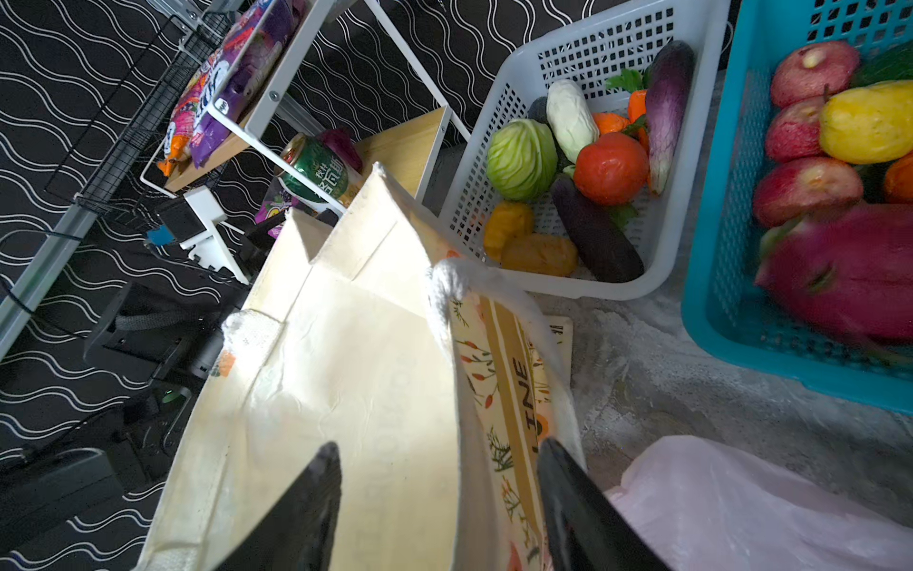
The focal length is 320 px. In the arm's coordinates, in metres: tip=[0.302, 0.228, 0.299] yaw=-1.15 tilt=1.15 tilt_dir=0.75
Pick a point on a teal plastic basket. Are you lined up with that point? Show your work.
Teal plastic basket: pixel (743, 329)
Going straight down, the gripper lands at: (618, 485)
Offset right in the image ≈ 0.134 m
Offset up in the image ≈ 0.106 m
Image right, in the arm's axes = (cos(yaw), sin(yaw)) = (cos(-1.15), sin(-1.15)) = (0.408, -0.913)
Image up, in the arm's axes = (-sin(yaw), cos(yaw)) = (0.913, 0.408)
Move = offset right * image right + offset up * image up = 0.134 * (0.408, -0.913) + 0.106 * (0.913, 0.408) = (0.151, -0.079) m
Goal = tip + move = (0.302, 0.228) + (0.151, -0.079) = (0.453, 0.149) m
Length of the move = sqrt(0.151^2 + (-0.079)^2) = 0.170 m
Lined up (within 0.02 m)? 0.170 >= 0.02, so no
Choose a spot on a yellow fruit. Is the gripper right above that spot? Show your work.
Yellow fruit: pixel (509, 224)
Going straight down, the gripper lands at: (618, 485)
Offset right in the image ≈ -0.042 m
Offset up in the image ≈ 0.269 m
Image right, in the arm's axes = (cos(yaw), sin(yaw)) = (cos(-1.15), sin(-1.15)) = (0.408, -0.913)
Image up, in the arm's axes = (-sin(yaw), cos(yaw)) = (0.913, 0.408)
Move = offset right * image right + offset up * image up = -0.042 * (0.408, -0.913) + 0.269 * (0.913, 0.408) = (0.228, 0.148) m
Goal = tip + move = (0.302, 0.228) + (0.228, 0.148) = (0.530, 0.376) m
Length of the move = sqrt(0.228^2 + 0.148^2) = 0.272 m
Lined up (within 0.02 m)? 0.272 >= 0.02, so no
